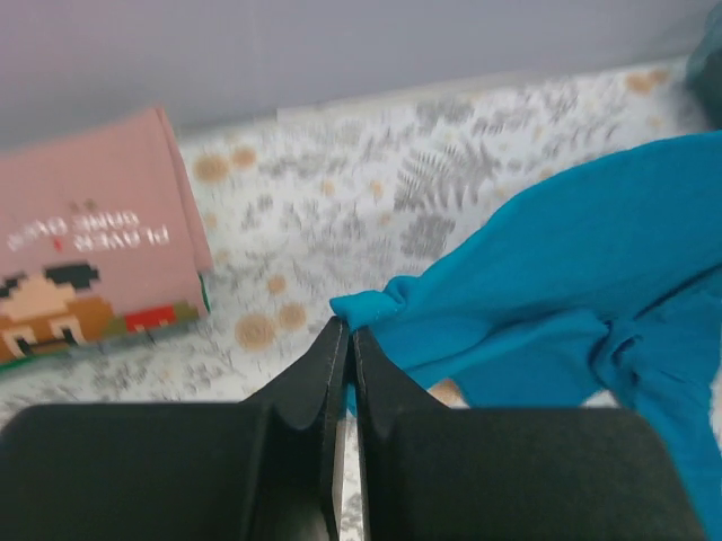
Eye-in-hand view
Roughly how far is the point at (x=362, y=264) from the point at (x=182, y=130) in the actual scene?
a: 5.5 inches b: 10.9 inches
b
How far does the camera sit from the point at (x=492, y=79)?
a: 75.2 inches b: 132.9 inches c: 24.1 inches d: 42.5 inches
c
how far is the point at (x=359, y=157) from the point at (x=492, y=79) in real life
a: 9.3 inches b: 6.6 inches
a
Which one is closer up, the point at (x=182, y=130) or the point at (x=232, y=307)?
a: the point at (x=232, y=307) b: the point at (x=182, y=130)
a
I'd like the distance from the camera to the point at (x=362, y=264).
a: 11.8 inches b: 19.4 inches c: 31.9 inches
b
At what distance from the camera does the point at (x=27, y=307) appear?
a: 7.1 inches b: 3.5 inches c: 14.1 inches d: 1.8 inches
c
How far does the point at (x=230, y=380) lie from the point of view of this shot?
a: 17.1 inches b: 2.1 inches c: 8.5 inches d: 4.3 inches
a
